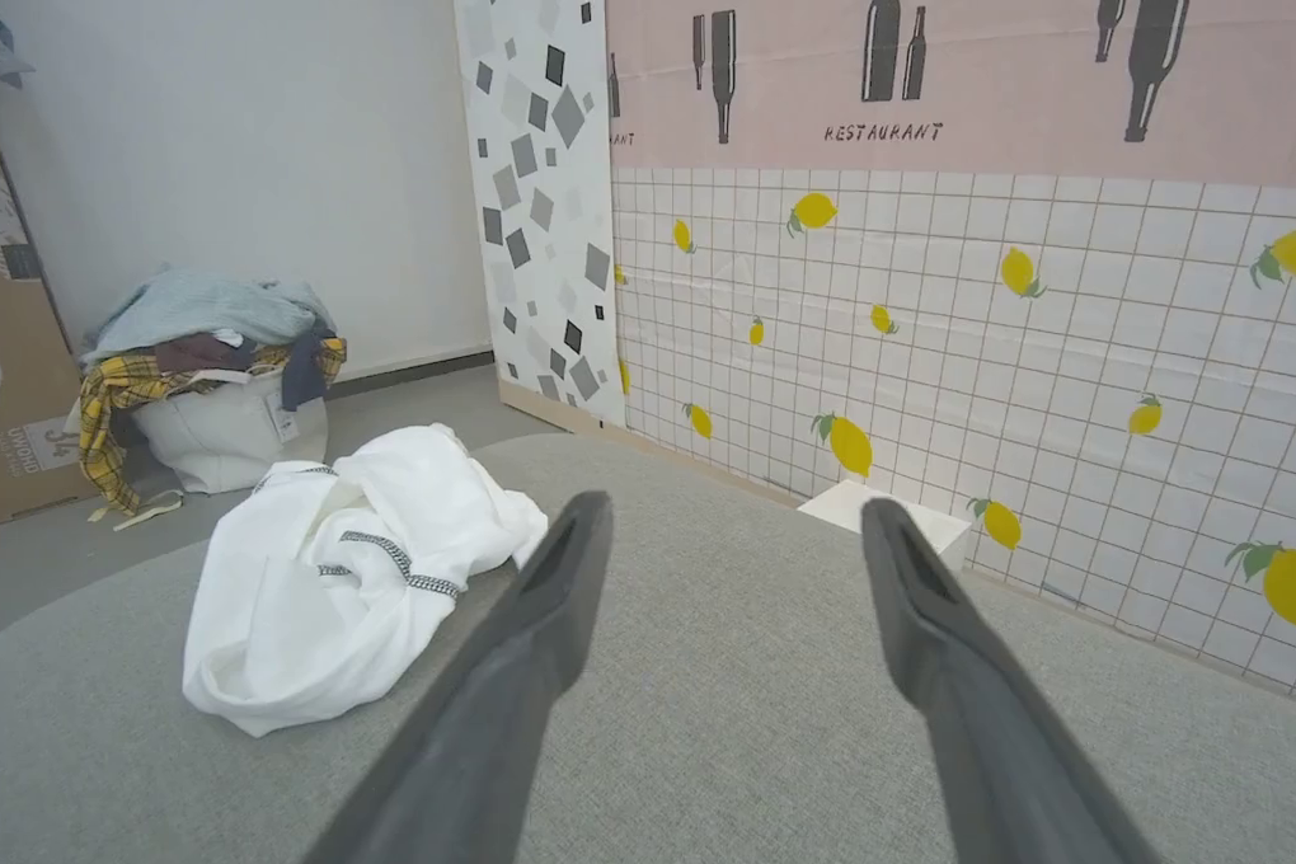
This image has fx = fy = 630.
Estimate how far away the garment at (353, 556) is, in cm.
36.2
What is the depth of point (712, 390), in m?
1.226
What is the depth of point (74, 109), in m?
1.255
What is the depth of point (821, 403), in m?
1.060
